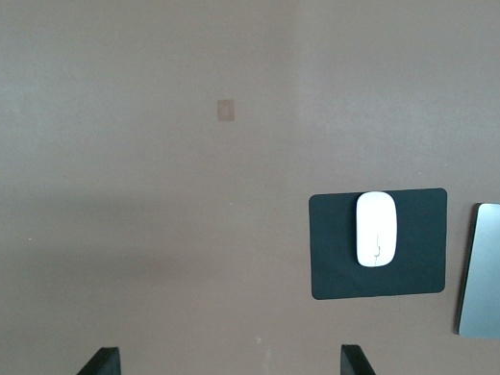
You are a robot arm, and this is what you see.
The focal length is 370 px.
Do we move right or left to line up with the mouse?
right
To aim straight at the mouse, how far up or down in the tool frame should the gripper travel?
up by 0.036 metres
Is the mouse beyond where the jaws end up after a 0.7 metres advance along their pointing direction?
no
